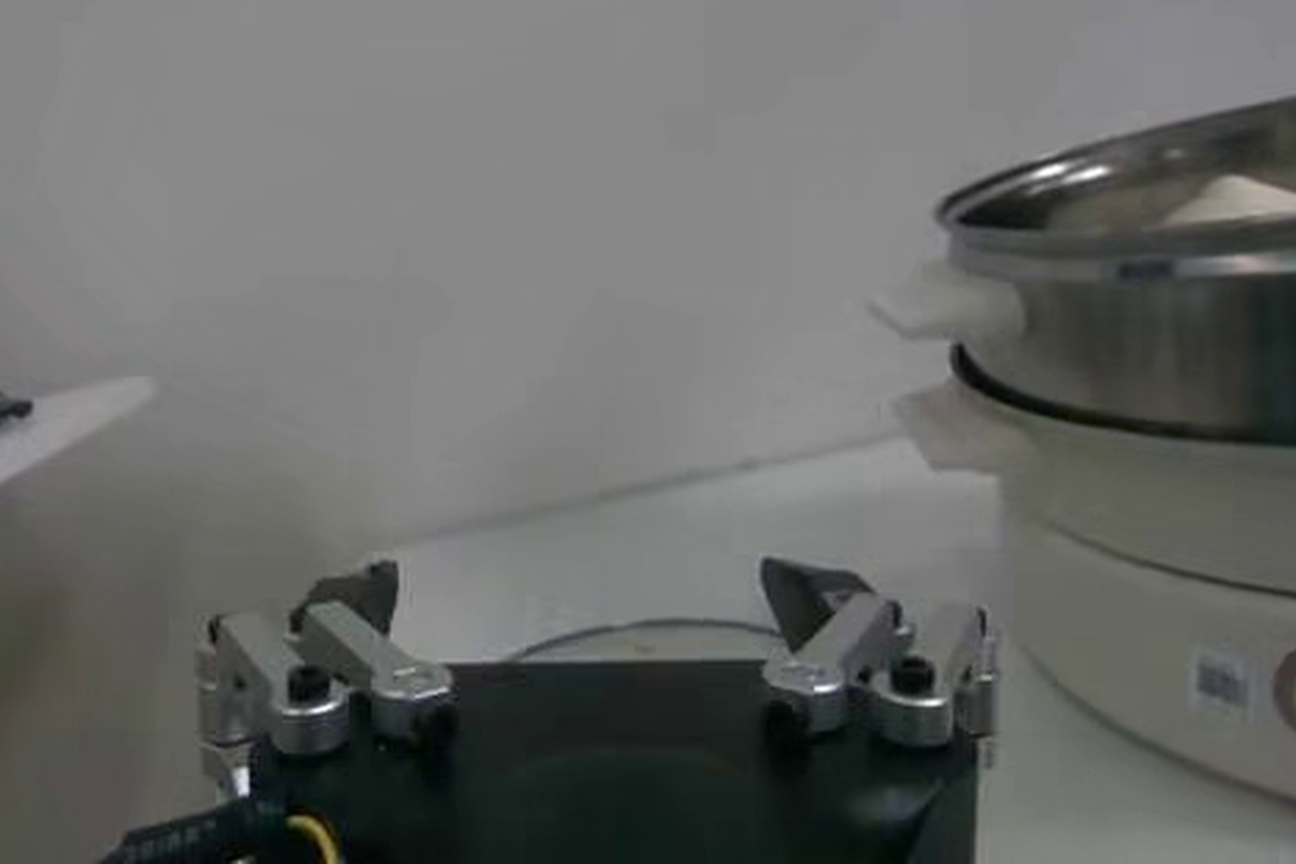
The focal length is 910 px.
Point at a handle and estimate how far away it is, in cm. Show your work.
Position in the image: (942, 306)
Edges: (868, 303), (1020, 303)
Apparent size = 1020 − 868 = 152 px
Actual size ≈ 6.4 cm
Depth = focal length × actual size / apparent size = 910 × 6.4 / 152 = 38.3 cm
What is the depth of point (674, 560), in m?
0.630
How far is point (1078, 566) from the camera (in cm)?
36.8
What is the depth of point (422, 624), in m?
0.631
